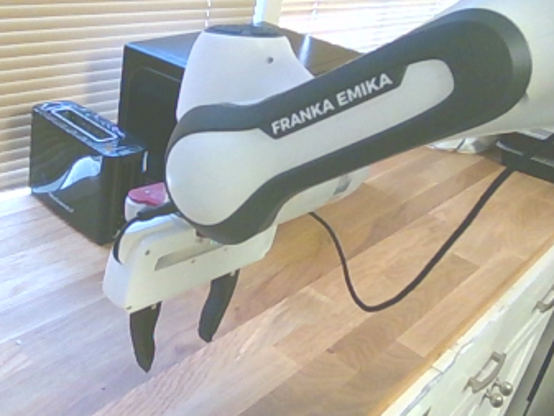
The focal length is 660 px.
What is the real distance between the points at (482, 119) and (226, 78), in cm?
22.7
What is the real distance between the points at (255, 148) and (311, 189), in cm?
7.2
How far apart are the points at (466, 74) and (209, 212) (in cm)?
18.7
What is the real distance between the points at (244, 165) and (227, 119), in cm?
3.4
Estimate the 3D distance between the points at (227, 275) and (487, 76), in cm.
39.8
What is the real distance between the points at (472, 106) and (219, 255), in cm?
34.5
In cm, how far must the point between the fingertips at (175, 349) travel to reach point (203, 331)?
4.1
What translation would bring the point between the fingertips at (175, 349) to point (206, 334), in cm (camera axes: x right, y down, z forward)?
3.2, -1.0, 2.3
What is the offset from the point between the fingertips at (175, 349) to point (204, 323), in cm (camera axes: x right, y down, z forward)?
3.1, -2.3, 2.2
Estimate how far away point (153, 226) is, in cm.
57.9
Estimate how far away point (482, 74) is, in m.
0.347
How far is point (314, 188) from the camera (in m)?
0.477
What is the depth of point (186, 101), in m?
0.560
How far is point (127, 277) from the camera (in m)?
0.566
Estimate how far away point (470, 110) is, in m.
0.355
